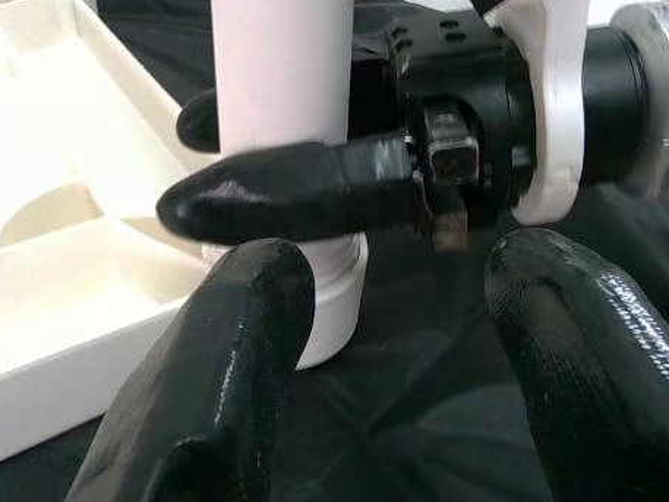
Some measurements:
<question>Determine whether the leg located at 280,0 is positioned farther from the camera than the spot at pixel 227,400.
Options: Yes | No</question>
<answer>Yes</answer>
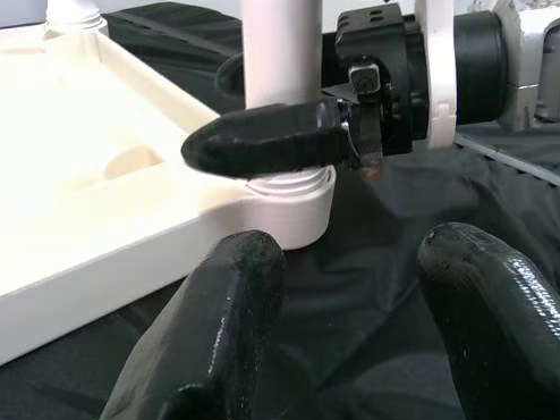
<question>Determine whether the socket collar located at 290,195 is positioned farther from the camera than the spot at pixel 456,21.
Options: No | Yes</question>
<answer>Yes</answer>
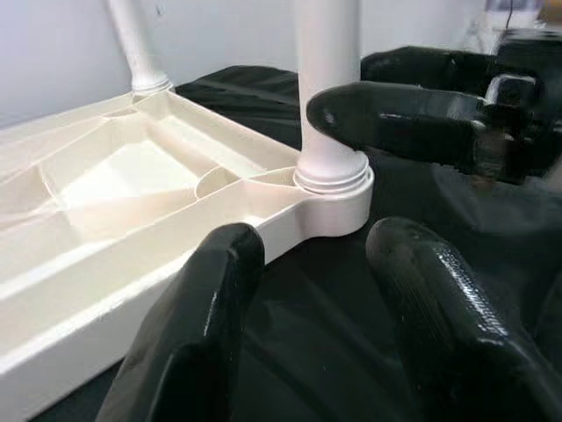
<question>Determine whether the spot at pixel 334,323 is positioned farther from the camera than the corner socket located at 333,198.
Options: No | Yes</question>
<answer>No</answer>
